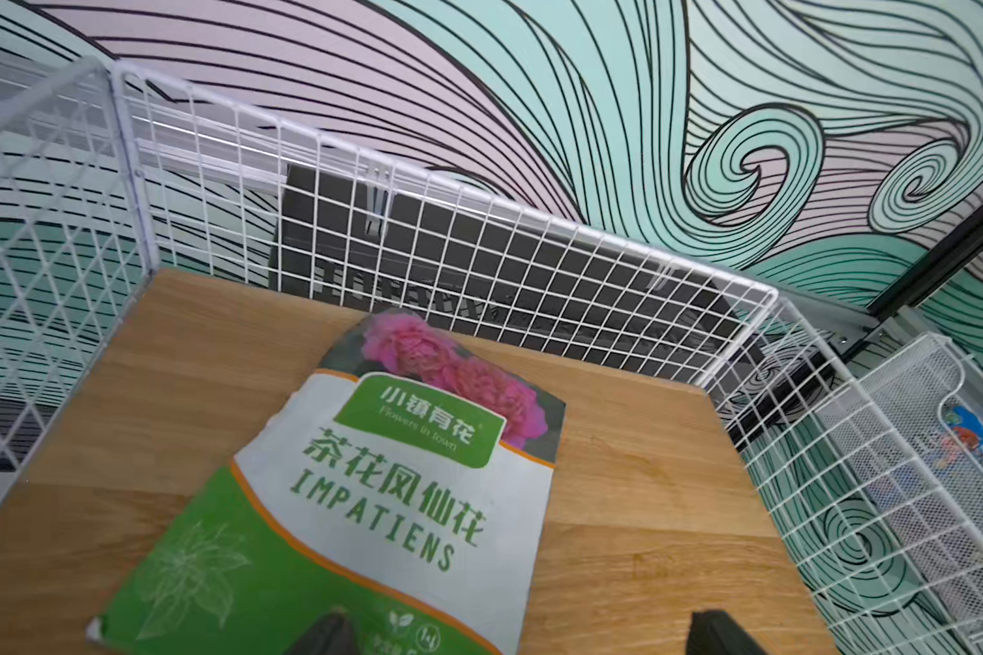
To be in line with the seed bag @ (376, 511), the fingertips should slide 2 inches to the left.
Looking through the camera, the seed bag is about 6 inches away.
